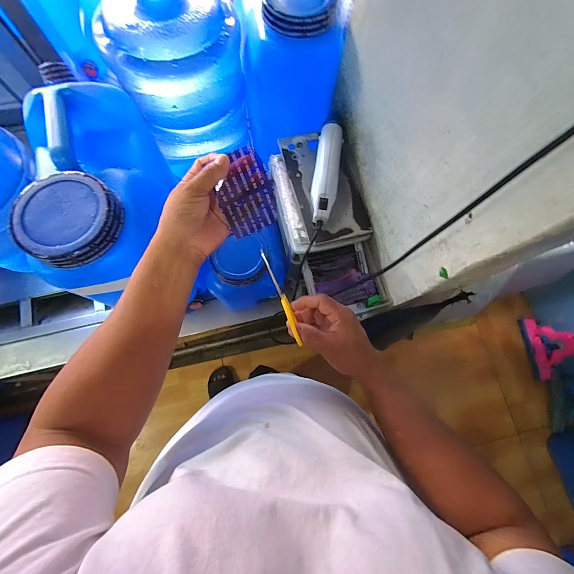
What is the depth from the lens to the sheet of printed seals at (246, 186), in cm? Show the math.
Edges: (228, 154), (261, 230)
True size across the view ≈ 10.2 cm
Size in the image = √((261 - 228)² + (230 - 154)²) = 83 px
Focal length ≈ 300 px
Depth = focal length × true size / size in the image = 300 × 10.2 / 83 = 36.9 cm
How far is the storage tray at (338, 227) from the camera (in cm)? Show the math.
Edges: (314, 134), (361, 319)
True size across the view ≈ 37.2 cm
Size in the image = √((361 - 314)² + (319 - 134)²) = 191 px
Depth = focal length × true size / size in the image = 300 × 37.2 / 191 = 58.4 cm
